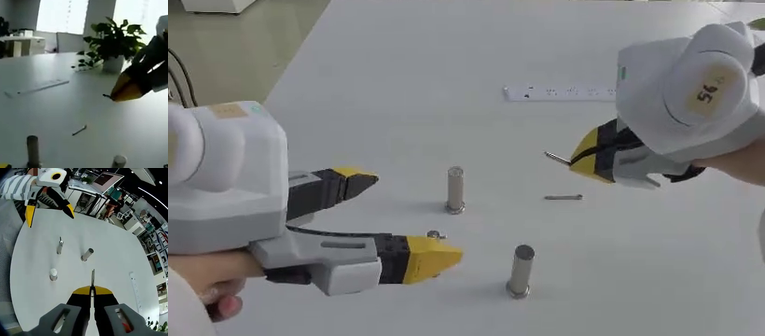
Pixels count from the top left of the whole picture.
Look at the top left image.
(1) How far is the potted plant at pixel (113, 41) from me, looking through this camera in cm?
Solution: 95.2 centimeters
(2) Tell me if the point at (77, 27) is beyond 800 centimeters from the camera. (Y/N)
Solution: N
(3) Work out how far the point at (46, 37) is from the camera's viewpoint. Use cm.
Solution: 404.5 centimeters
